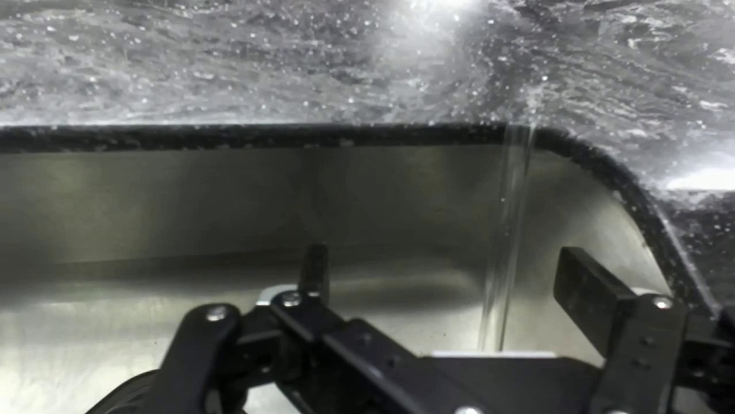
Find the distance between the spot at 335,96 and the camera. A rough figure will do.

15 cm

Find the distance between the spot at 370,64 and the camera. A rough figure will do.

16 cm

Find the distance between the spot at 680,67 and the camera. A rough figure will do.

18 cm

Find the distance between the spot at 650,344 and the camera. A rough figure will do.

9 cm

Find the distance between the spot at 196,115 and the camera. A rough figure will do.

13 cm

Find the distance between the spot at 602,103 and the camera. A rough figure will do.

16 cm

